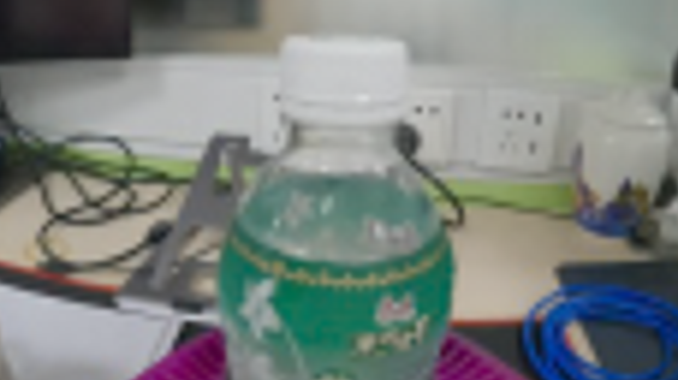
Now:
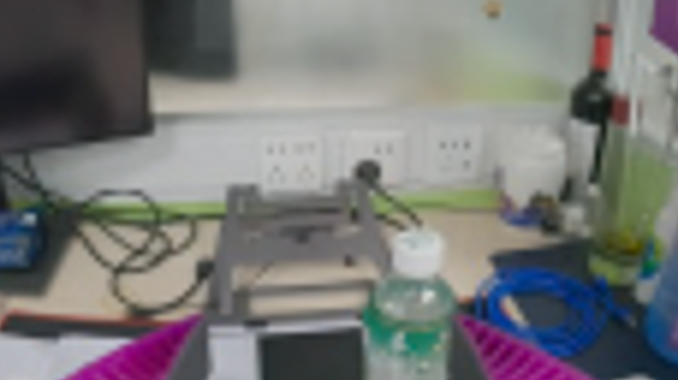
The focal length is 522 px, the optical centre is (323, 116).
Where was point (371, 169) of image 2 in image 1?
[408, 136]
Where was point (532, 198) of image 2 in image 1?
[619, 191]
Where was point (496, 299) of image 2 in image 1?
[557, 325]
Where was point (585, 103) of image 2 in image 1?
out of view
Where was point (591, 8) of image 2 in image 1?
out of view
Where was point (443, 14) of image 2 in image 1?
out of view
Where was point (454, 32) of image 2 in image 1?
out of view
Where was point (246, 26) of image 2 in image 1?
out of view
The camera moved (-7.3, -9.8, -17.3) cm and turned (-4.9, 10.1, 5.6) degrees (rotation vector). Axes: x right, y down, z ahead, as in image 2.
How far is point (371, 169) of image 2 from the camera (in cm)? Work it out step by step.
In image 1: (408, 136)
Lens distortion: small
With the camera's turn undone = (408, 136) rotated by (4.9, -10.1, -5.6) degrees = (315, 87)
Shift in y = 87 - 169 = -82 px
Pixels from centre = 87 - 116 = -29 px
Depth = (focal length * move down - pixels from centre * move ahead) / shift = (522 * (-9.8) - (-29) * (-17.3)) / (-82) = (-5115.6 - 501.7) / (-82) = -5617.3 / (-82) = 68.5 cm
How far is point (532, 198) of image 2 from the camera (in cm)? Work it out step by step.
In image 1: (619, 191)
Lens distortion: too large to triangulate
Depth by eye ~ 63.7 cm
